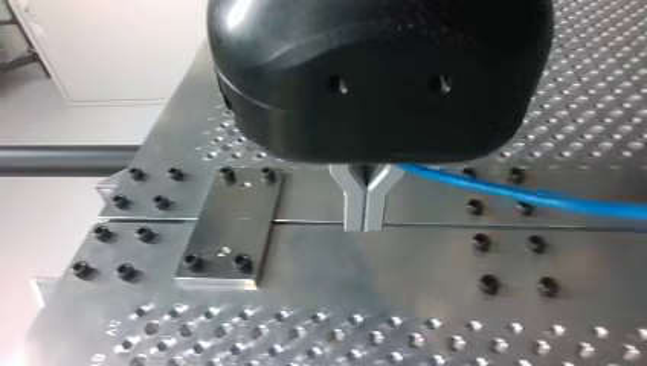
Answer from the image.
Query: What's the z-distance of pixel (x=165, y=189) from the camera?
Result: approximately 33.6 centimeters
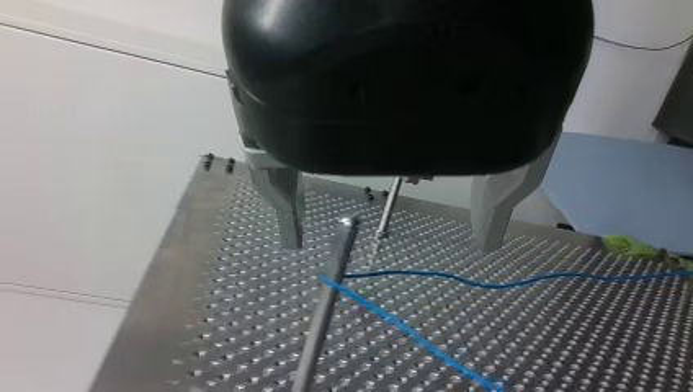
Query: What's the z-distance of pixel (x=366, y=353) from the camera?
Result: approximately 42.3 centimeters
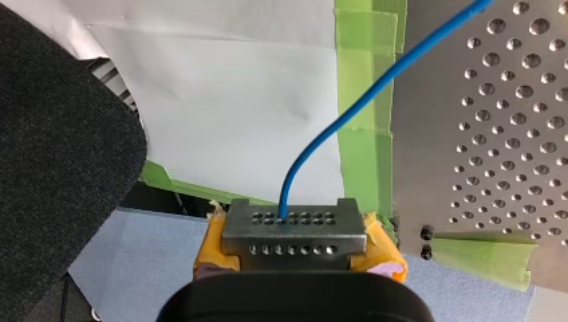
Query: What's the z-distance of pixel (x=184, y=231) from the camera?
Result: approximately 49.6 centimeters
